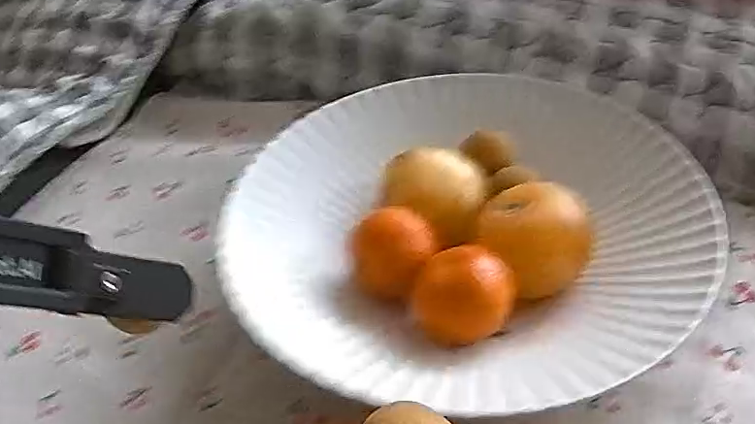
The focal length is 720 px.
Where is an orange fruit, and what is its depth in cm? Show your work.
Pixel: (463, 295)
Edge pixels: (412, 308), (514, 282)
Apparent span = sqrt((514 - 412)^2 + (308 - 282)^2) = 105 px
Physical span ≈ 4.0 cm
Distance from the camera = focal length * physical span / apparent span = 720 * 4.0 / 105 = 27.4 cm
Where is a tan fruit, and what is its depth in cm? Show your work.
Pixel: (534, 225)
Edge pixels: (506, 190), (574, 279)
Apparent span = sqrt((574 - 506)^2 + (279 - 190)^2) = 112 px
Physical span ≈ 4.6 cm
Distance from the camera = focal length * physical span / apparent span = 720 * 4.6 / 112 = 29.6 cm
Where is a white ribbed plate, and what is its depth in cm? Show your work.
Pixel: (652, 277)
Edge pixels: (217, 245), (727, 245)
Apparent span = 727 - 217 = 510 px
Physical span ≈ 20.8 cm
Distance from the camera = focal length * physical span / apparent span = 720 * 20.8 / 510 = 29.4 cm
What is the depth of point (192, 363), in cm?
30.6
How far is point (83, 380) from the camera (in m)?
0.301
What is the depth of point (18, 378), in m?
0.304
